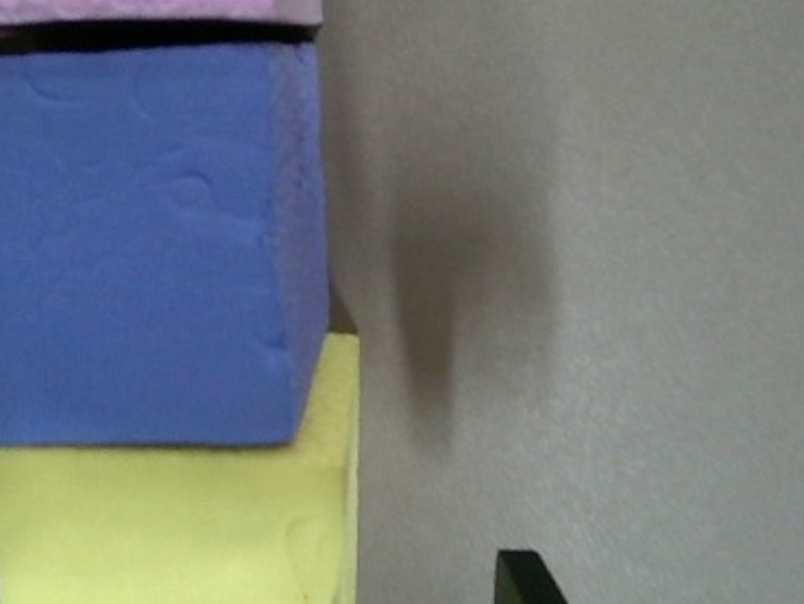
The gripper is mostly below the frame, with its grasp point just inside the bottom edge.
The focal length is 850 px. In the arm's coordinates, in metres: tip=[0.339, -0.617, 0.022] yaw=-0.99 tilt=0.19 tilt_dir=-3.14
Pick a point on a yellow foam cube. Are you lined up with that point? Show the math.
Yellow foam cube: at (175, 602)
Going straight down, the gripper lands at: (248, 592)
Offset right in the image ≈ -0.008 m
Offset up in the image ≈ 0.015 m
Image right, in the arm's axes = (cos(yaw), sin(yaw)) = (cos(-0.99), sin(-0.99)) = (0.549, -0.836)
Image up, in the arm's axes = (-sin(yaw), cos(yaw)) = (0.836, 0.549)
Move = offset right × image right + offset up × image up = -0.008 × (0.549, -0.836) + 0.015 × (0.836, 0.549) = (0.008, 0.015) m
Goal = tip + move = (0.339, -0.617) + (0.008, 0.015) = (0.347, -0.602) m
Distance to move = √(0.008² + 0.015²) = 0.017 m
Lined up (within 0.02 m)? 0.017 < 0.02, so yes
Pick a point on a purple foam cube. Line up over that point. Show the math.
Purple foam cube: at (103, 243)
Going straight down, the gripper lands at: (248, 592)
Offset right in the image ≈ -0.014 m
Offset up in the image ≈ 0.076 m
Image right, in the arm's axes = (cos(yaw), sin(yaw)) = (cos(-0.99), sin(-0.99)) = (0.549, -0.836)
Image up, in the arm's axes = (-sin(yaw), cos(yaw)) = (0.836, 0.549)
Move = offset right × image right + offset up × image up = -0.014 × (0.549, -0.836) + 0.076 × (0.836, 0.549) = (0.056, 0.053) m
Goal = tip + move = (0.339, -0.617) + (0.056, 0.053) = (0.395, -0.564) m
Distance to move = √(0.056² + 0.053²) = 0.077 m
Lined up to begin with (within 0.02 m)? 0.077 ≥ 0.02, so no
